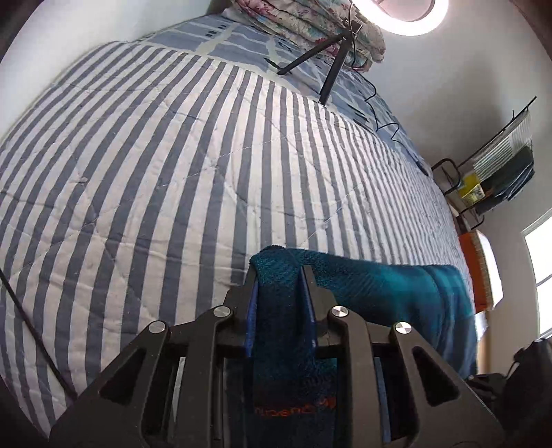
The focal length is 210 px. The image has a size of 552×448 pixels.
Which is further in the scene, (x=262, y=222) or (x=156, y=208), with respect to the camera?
(x=262, y=222)

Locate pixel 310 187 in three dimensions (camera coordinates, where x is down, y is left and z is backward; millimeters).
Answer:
(-33, -36, -221)

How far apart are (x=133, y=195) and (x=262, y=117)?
182 mm

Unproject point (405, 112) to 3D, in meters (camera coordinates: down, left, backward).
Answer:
(-0.844, -1.016, -1.308)

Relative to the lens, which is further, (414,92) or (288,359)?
(414,92)

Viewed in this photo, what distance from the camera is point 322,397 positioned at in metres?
0.095

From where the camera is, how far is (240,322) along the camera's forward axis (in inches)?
3.03

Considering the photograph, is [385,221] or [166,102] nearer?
[166,102]

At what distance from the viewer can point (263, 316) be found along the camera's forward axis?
4.14 inches

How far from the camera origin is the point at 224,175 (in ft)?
0.570

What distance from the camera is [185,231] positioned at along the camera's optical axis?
0.136 meters

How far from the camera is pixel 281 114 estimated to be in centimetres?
27.4

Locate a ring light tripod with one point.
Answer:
(336, 68)

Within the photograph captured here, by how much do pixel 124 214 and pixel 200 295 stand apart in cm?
7.5

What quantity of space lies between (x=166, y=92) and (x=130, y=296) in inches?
8.26

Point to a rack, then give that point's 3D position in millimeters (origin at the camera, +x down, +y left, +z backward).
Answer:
(456,177), at (-445, -1892, -1612)

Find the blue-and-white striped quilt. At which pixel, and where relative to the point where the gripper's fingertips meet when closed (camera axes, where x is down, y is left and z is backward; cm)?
(172,165), offset (-7.8, 8.2, -2.2)

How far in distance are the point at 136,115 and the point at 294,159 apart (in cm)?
17.5

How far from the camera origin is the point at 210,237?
14.4 centimetres

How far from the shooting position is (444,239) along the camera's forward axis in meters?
0.419
